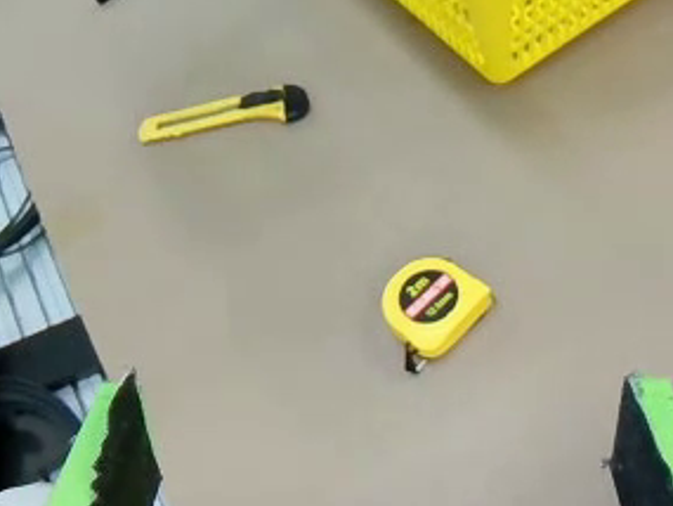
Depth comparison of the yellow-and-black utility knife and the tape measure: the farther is the yellow-and-black utility knife.
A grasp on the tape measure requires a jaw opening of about 60 mm.
